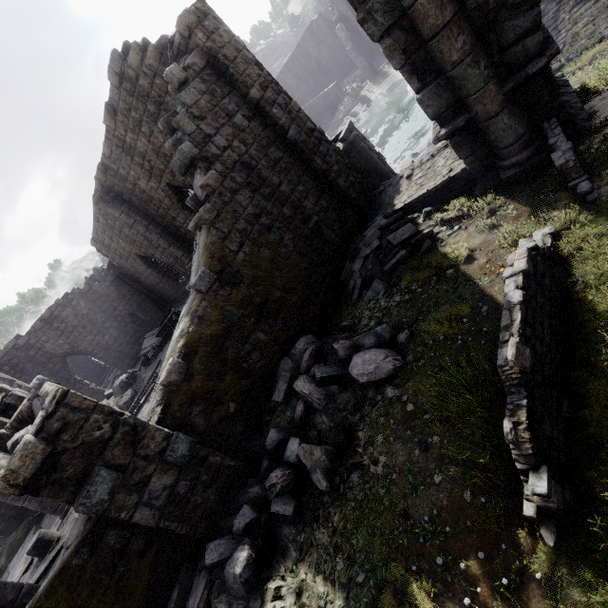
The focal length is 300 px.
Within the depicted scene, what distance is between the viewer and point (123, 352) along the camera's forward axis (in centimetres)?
2250

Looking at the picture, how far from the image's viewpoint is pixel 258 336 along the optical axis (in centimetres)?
722

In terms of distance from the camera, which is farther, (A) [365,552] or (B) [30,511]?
(B) [30,511]

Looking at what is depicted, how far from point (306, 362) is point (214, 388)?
1988mm

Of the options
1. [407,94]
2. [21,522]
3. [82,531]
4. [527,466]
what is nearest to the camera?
[527,466]

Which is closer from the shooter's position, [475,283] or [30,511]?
[475,283]

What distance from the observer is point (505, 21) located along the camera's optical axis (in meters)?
5.23

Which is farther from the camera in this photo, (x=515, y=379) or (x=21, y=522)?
(x=21, y=522)

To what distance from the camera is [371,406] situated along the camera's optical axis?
5.34 metres

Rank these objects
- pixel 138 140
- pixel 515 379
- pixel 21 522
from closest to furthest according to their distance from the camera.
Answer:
pixel 515 379 < pixel 138 140 < pixel 21 522

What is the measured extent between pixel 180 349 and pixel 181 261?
13640 mm

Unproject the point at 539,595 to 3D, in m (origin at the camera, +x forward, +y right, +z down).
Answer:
(2.59, 2.01, 2.48)

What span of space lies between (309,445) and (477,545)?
2.63 metres

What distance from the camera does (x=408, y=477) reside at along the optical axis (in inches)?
160

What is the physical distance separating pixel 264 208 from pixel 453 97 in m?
4.90

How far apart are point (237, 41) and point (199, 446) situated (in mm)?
10440

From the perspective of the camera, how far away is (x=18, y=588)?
605 centimetres

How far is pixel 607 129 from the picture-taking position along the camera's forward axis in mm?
5508

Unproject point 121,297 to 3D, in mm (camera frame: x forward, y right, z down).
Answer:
(23188, -13949, -471)

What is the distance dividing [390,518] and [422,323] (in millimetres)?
3107

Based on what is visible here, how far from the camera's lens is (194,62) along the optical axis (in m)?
7.80

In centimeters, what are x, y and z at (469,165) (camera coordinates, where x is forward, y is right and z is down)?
(721, 393, -328)

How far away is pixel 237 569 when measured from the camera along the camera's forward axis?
4355 millimetres
